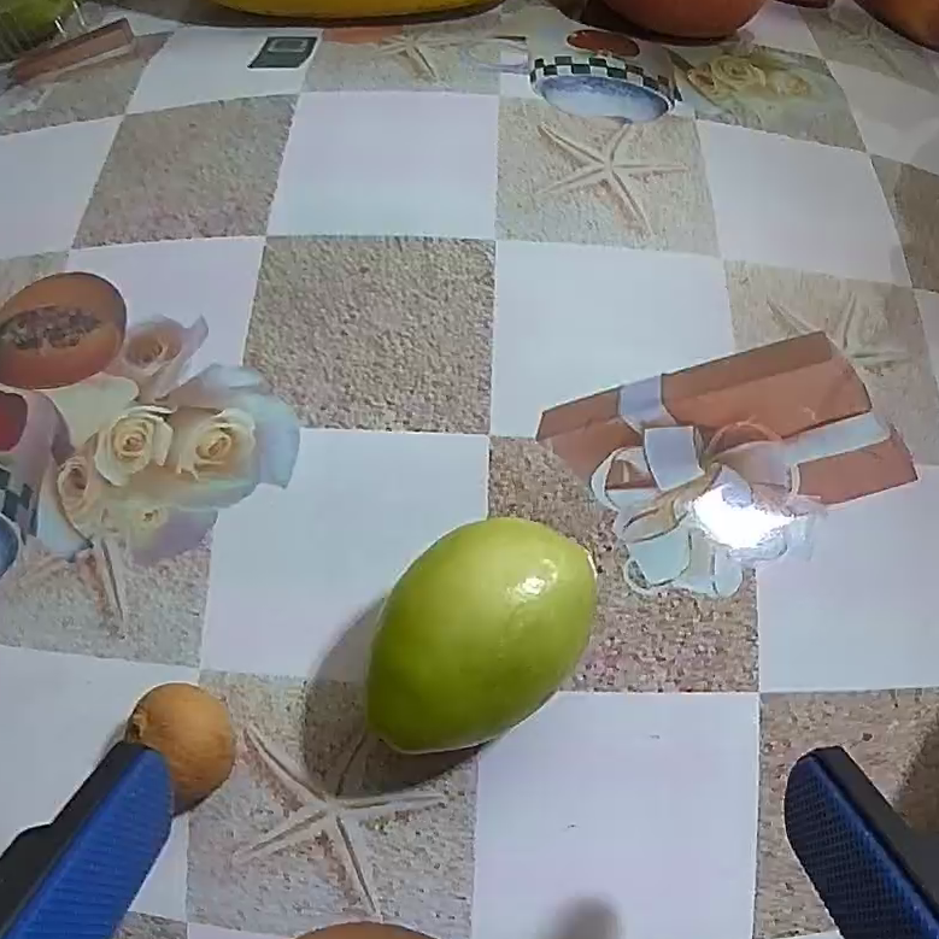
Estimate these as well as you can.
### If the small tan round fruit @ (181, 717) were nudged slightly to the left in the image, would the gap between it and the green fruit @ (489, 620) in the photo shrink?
No

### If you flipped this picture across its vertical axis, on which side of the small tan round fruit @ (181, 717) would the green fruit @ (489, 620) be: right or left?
Left

